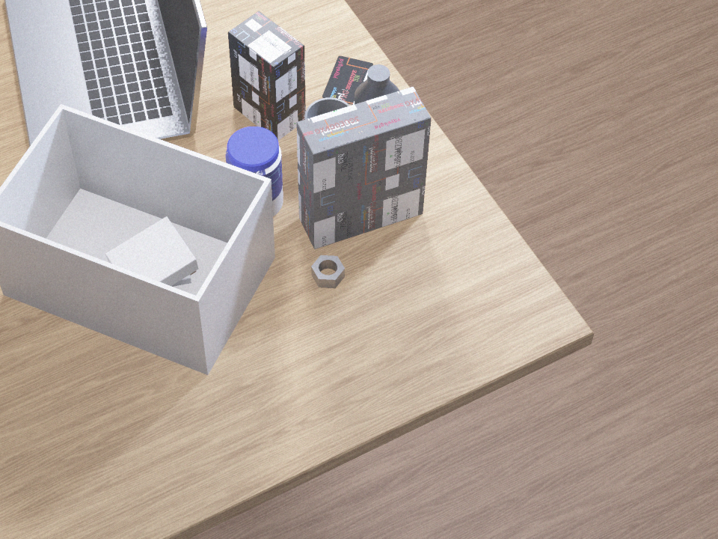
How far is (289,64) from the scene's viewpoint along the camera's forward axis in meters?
2.004

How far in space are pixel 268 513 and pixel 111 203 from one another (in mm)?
946

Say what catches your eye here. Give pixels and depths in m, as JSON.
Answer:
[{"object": "box", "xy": [268, 75], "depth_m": 2.004}]

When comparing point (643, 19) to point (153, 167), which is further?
point (643, 19)

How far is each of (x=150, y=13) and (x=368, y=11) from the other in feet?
4.479

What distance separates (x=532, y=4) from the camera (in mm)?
3556

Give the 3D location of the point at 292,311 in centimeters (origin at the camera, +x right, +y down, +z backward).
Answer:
(-8.7, 5.5, -194.5)

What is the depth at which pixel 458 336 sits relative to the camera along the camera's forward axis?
192.8 centimetres

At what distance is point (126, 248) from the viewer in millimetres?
1869

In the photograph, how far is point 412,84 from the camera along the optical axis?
3.405 metres

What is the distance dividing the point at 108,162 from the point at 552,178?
149.4 cm

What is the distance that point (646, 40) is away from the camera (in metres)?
3.497

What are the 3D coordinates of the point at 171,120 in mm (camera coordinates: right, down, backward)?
(-266, -212, -2112)

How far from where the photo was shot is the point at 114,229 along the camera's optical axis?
2.012 m

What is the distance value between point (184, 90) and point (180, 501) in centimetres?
61.9

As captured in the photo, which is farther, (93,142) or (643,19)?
(643,19)

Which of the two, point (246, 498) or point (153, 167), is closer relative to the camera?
point (246, 498)

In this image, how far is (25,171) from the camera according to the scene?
6.150 ft
